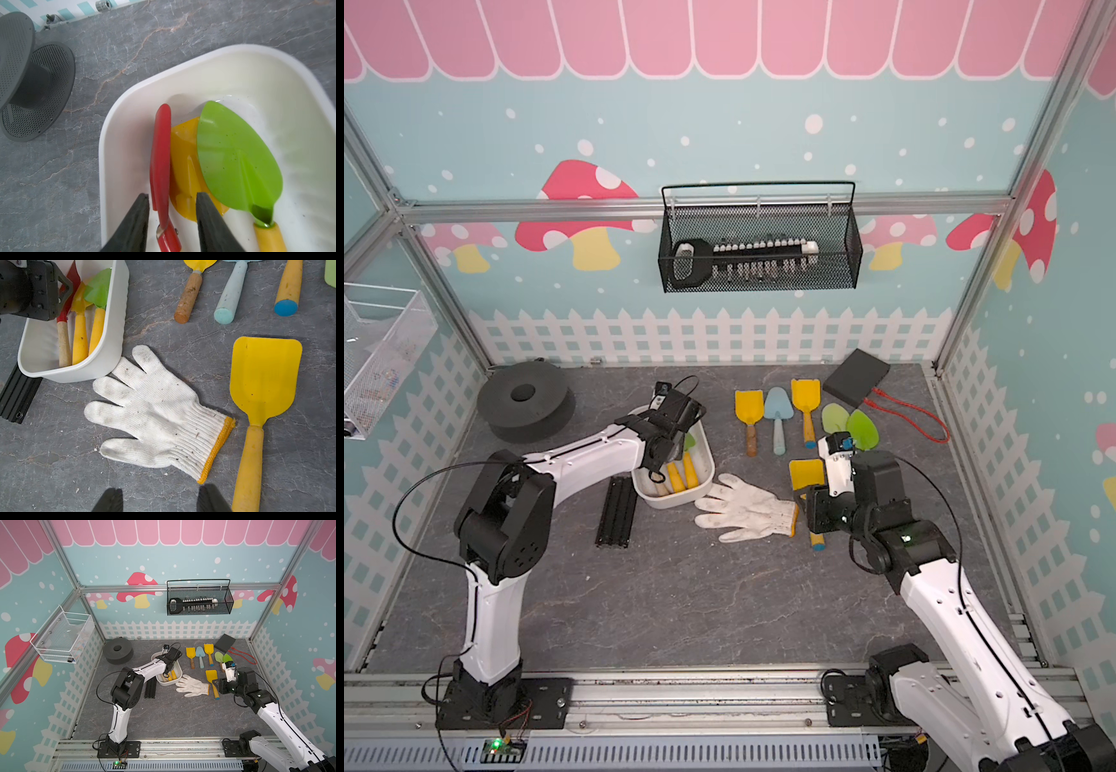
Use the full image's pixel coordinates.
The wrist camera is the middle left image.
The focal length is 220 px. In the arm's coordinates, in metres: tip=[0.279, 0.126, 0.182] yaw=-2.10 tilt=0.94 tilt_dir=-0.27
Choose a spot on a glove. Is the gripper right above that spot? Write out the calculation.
Glove: pixel (156, 411)
Where the gripper would land: (211, 494)
Offset right in the picture ~ -0.065 m
Offset up in the picture ~ 0.094 m
Picture right, in the arm's axes = (cos(yaw), sin(yaw)) = (cos(-2.10), sin(-2.10)) = (-0.505, -0.863)
Picture up, in the arm's axes = (-sin(yaw), cos(yaw)) = (0.863, -0.505)
Move = offset right * picture right + offset up * picture up = -0.065 * (-0.505, -0.863) + 0.094 * (0.863, -0.505) = (0.114, 0.009) m
Target = tip + move = (0.279, 0.126) + (0.114, 0.009) = (0.393, 0.135) m
Length of the move = sqrt(0.114**2 + 0.009**2) = 0.114 m
Lined up (within 0.02 m)? 0.114 >= 0.02, so no
